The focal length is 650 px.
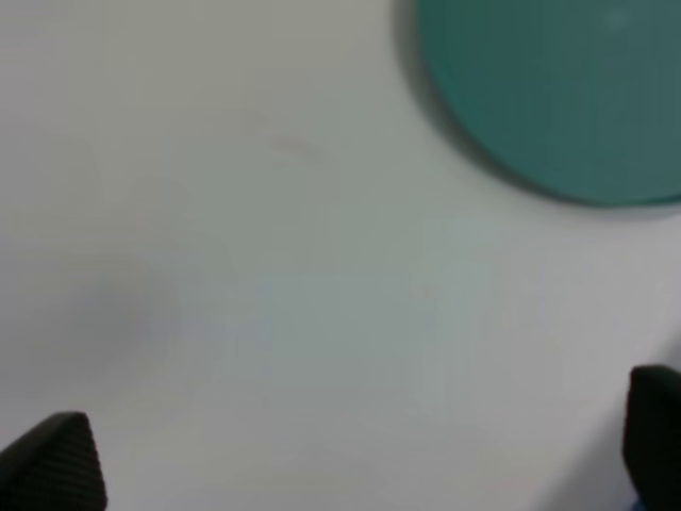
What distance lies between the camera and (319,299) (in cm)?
34.5

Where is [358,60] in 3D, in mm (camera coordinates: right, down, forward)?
(11, -110, 372)

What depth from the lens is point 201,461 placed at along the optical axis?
13.03 inches

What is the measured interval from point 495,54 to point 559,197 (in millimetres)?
88

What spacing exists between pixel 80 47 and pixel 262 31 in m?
0.106

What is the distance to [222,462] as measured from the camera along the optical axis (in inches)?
13.01

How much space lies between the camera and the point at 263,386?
13.27 inches

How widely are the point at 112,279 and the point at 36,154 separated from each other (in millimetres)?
86

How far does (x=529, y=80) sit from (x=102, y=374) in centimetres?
28.0

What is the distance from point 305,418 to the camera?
13.11 inches

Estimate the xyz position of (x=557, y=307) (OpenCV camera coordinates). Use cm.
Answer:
(11.4, 2.9, 33.9)

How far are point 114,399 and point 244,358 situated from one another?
0.230 feet

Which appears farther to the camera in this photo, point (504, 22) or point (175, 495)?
point (504, 22)

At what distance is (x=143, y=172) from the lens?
363 mm

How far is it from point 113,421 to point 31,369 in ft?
0.172

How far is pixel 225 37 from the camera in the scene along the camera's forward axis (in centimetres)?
37.8

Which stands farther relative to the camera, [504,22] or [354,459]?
[504,22]

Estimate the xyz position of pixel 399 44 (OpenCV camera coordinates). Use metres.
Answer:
(0.035, -0.119, 0.373)

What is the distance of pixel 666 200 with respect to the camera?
1.106ft

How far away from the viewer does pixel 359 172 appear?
0.358m

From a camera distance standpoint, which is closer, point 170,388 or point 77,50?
point 170,388
